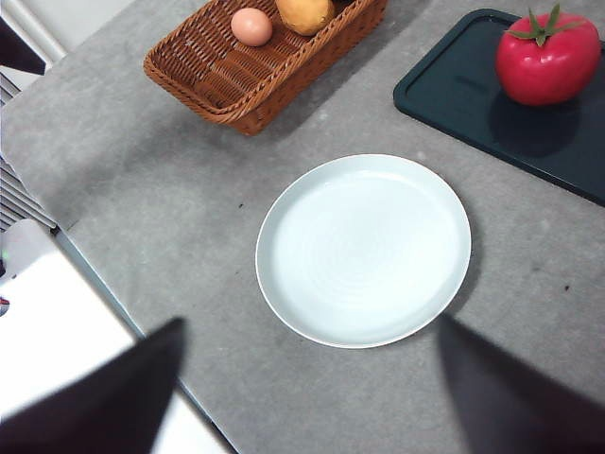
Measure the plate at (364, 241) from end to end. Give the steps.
Actual size ≈ 18.4 cm
Opposite edges: (256, 251), (470, 251)
Size in pixels = 470 − 256 = 214 px
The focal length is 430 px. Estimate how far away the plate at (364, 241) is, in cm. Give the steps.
Distance = focal length × actual size ÷ size in pixels = 430 × 18.4 ÷ 214 = 37.0 cm
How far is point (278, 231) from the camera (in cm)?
40.7
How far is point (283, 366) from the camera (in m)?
0.35
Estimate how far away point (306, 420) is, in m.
0.32
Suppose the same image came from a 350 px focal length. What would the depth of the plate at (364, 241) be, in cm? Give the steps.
Distance = focal length × actual size ÷ size in pixels = 350 × 18.4 ÷ 214 = 30.1 cm
